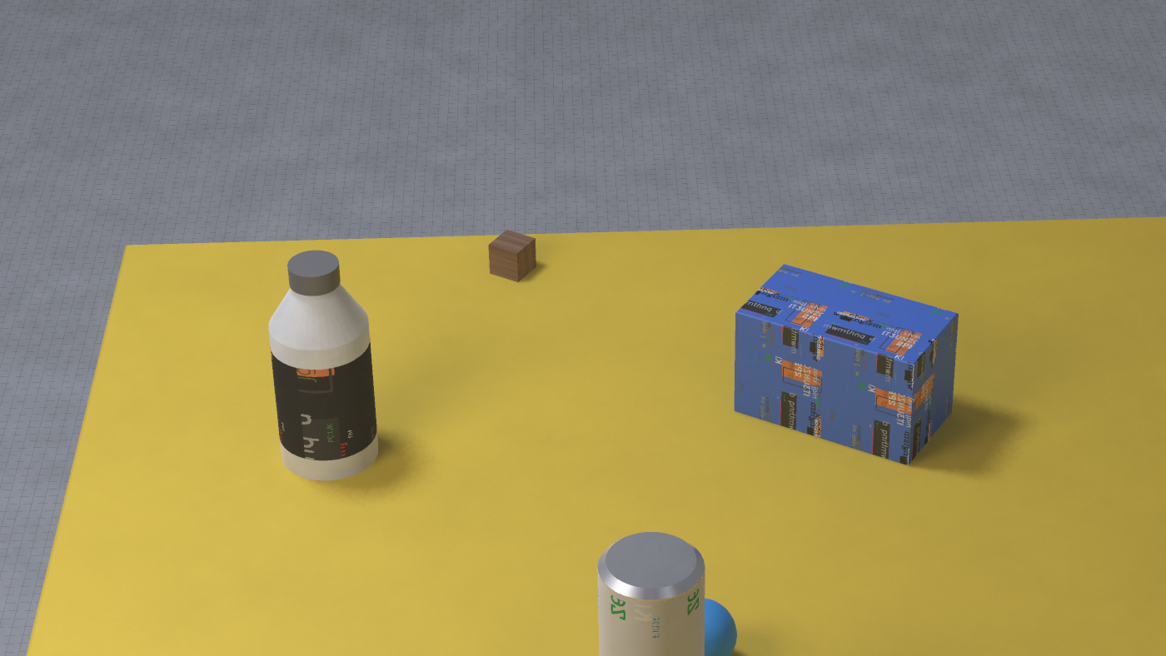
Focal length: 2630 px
* **distance the box at [845, 363] to the block at [512, 255]:** 0.9 feet.
* **Euclidean pixel [747, 331]–the bottle at [322, 373]:** 0.9 feet.
* **distance from pixel [859, 466] to pixel [712, 586]:** 0.5 feet.
* **the block at [512, 255] camera depth:** 5.8 feet.
* **the box at [845, 363] distance to camera:** 5.2 feet.
* **pixel [336, 399] depth from viewpoint:** 5.1 feet.
* **camera-to-pixel [1131, 529] distance:** 5.0 feet.
* **viewer distance to the bottle at [322, 373]:** 5.1 feet.
